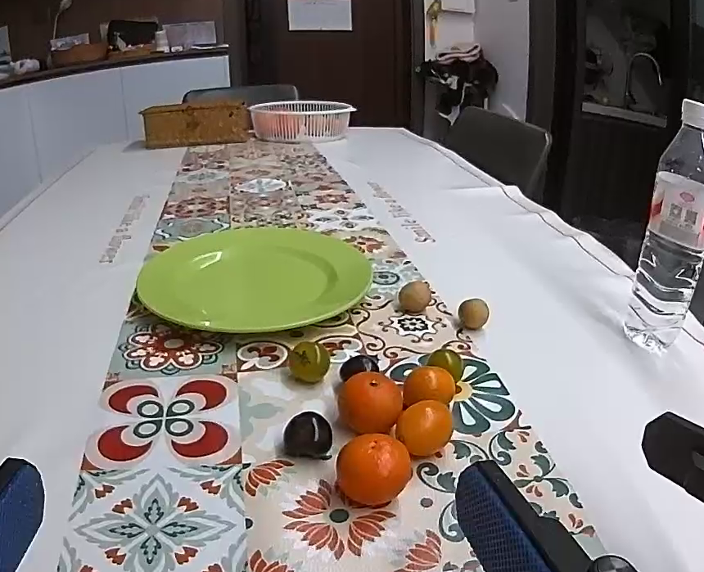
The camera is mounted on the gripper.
In terms of distance to the camera, between the white table at pixel (460,222) and pixel (562,148) the larger belongs to pixel (562,148).
From where the picture was taken, pixel (547,56) is about 6 ft away.
The depth of pixel (19,236) is 2 ft.
The segment joining pixel (562,148) and the white table at pixel (460,222) has a length of 6 ft.
The picture puts pixel (503,34) at a depth of 7 ft.
